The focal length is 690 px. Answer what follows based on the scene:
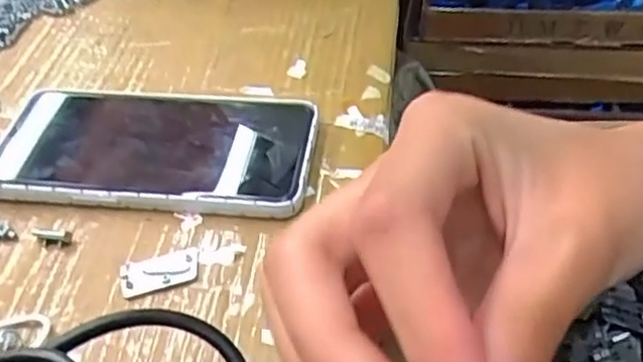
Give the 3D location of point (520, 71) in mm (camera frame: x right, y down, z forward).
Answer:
(281, -155, 966)

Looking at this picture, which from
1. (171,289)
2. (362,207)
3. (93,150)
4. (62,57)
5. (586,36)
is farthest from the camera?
(586,36)

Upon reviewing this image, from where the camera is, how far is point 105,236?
0.329 metres

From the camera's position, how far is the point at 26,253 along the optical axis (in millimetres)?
324

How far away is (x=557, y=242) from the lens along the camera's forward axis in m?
0.147

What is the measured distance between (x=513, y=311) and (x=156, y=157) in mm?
248

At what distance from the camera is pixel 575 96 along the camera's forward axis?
985 mm

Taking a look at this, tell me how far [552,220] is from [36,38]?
0.402 meters

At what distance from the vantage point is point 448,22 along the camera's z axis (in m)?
0.949

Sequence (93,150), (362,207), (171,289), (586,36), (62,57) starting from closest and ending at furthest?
(362,207) < (171,289) < (93,150) < (62,57) < (586,36)

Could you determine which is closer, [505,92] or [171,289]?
[171,289]

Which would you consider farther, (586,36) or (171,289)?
(586,36)

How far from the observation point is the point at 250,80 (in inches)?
16.10

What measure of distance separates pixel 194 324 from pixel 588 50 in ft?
2.769

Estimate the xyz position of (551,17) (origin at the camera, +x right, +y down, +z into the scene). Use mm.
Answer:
(309, -219, 921)

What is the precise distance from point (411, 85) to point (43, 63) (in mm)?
591

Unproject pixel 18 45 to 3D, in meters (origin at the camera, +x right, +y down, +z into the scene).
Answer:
(-0.200, -0.089, 0.452)

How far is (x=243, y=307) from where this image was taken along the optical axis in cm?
29.6

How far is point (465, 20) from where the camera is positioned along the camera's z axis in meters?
0.943

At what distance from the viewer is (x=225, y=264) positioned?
312mm

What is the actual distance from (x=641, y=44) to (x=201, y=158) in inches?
30.63

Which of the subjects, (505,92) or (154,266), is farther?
(505,92)

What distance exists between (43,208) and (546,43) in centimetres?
77.0
